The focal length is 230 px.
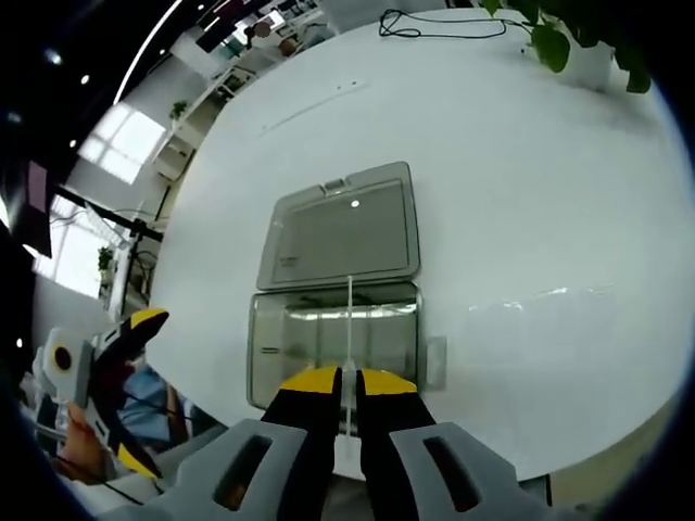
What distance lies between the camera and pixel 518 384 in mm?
126

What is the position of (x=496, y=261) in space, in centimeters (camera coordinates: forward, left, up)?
(16.5, -12.5, 0.4)

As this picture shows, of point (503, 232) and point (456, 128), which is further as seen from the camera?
point (456, 128)

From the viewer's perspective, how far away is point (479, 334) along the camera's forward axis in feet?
0.512

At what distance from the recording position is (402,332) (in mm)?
184

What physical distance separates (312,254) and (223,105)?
14.325 ft

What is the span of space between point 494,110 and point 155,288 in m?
0.874

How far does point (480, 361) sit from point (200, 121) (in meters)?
4.138

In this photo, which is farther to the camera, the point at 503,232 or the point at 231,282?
the point at 231,282

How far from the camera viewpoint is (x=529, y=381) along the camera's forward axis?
0.122 meters

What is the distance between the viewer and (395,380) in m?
0.092

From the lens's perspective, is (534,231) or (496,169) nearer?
(534,231)

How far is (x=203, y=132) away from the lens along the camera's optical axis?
2622 mm

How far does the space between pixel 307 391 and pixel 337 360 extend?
0.129 meters

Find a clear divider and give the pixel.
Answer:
(348,338)

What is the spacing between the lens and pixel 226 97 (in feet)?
8.952

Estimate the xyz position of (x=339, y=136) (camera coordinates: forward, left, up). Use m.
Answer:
(0.301, 0.013, 0.192)

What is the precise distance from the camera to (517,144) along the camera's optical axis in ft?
0.576
